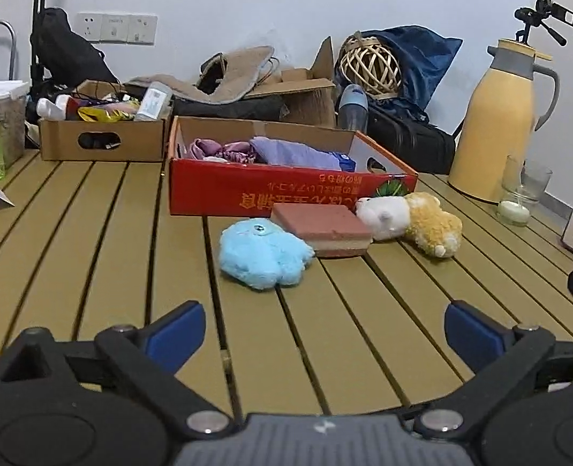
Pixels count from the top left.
Report the depth value at the surface at (x=519, y=52). Roughly is fine.
Answer: Approx. 58cm.
Estimate how far from the lens the surface at (x=145, y=89) is. Roughly is fine.
Answer: Approx. 79cm.
Quick one: depth of the surface at (x=81, y=310)? Roughly is fine.
Answer: Approx. 31cm.
what depth is the surface at (x=342, y=340) at
Roughly is fine.
Answer: Approx. 32cm.
Find the depth of the surface at (x=231, y=139). Roughly is fine.
Answer: Approx. 66cm.
dist the surface at (x=37, y=220) to the surface at (x=519, y=52)? Roughly is fine.
Answer: Approx. 80cm.
camera distance: the surface at (x=37, y=220) less than the surface at (x=220, y=443)? Yes or no?
Answer: No.
Determine the distance from the surface at (x=145, y=89) to the surface at (x=81, y=310). Roughly is fine.
Answer: Approx. 63cm.
